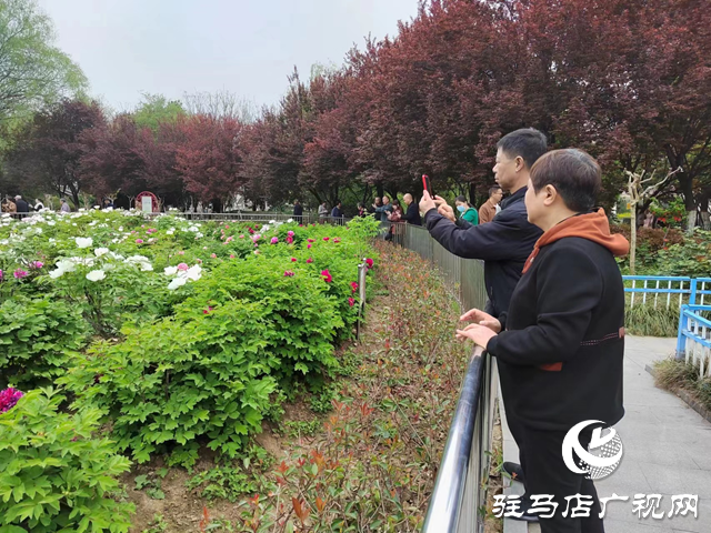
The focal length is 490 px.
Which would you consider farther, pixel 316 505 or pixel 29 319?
pixel 29 319

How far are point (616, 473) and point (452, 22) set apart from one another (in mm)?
12783

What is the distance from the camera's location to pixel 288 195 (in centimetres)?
2955

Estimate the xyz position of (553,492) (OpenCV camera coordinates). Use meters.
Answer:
(0.71, 0.81, 1.75)

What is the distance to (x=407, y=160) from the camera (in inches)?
611

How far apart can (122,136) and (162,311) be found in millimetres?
34914

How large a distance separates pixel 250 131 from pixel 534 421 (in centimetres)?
3045

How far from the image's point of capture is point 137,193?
119 feet

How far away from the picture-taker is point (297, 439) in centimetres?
378

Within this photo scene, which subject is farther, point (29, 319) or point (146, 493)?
point (29, 319)

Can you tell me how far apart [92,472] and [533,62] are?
13.2 meters

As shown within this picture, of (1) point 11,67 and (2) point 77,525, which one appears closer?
(2) point 77,525

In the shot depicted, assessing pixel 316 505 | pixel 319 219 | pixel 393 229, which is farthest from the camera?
pixel 319 219

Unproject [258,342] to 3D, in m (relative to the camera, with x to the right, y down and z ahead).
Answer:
(-0.67, 0.52, 3.35)

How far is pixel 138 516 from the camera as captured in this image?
8.96 ft

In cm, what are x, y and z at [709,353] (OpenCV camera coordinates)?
(324, 80, 447)

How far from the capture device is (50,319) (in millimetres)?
3639

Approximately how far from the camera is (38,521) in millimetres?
2059

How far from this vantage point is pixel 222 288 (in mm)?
4176

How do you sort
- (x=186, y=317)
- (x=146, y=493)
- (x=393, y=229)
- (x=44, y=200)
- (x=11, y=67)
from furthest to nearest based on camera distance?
(x=44, y=200) → (x=11, y=67) → (x=393, y=229) → (x=186, y=317) → (x=146, y=493)

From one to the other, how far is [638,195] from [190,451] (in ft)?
32.5

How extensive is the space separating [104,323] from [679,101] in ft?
44.1

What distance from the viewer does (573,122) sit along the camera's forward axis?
1163 cm
